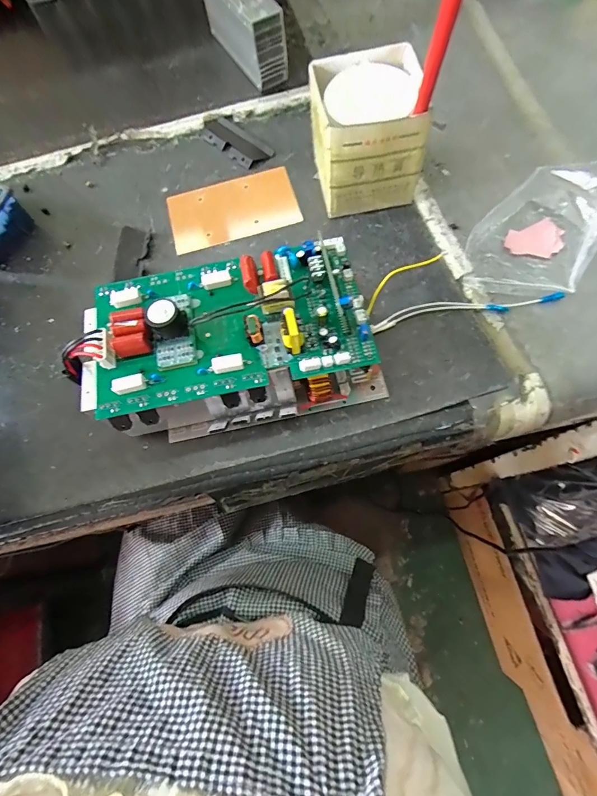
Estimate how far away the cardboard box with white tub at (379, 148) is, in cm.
42.8
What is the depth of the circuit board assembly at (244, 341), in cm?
34.1
